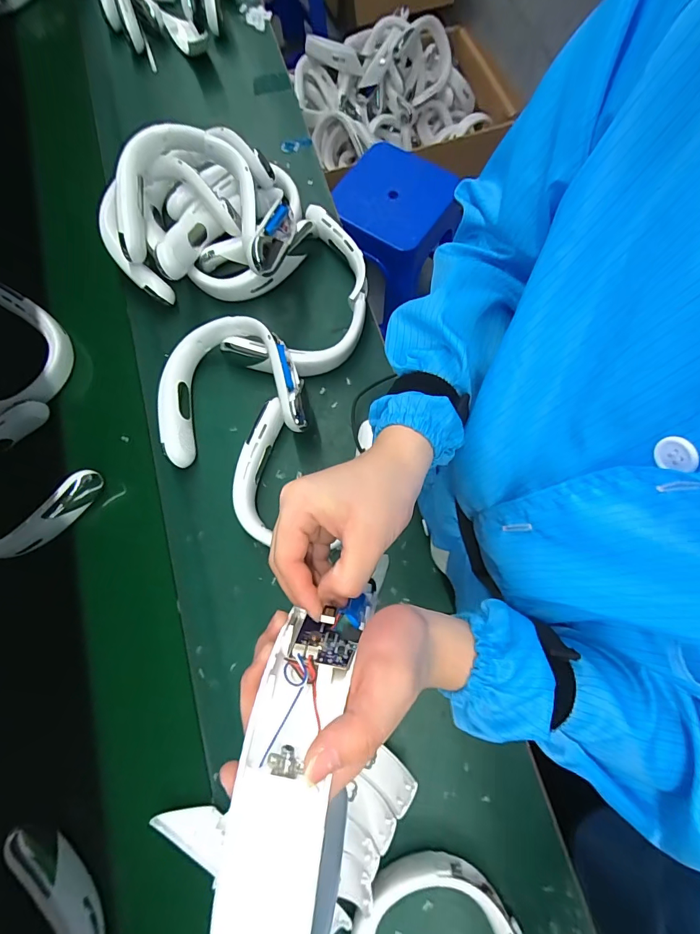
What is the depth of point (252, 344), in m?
0.619
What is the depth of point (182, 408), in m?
0.565
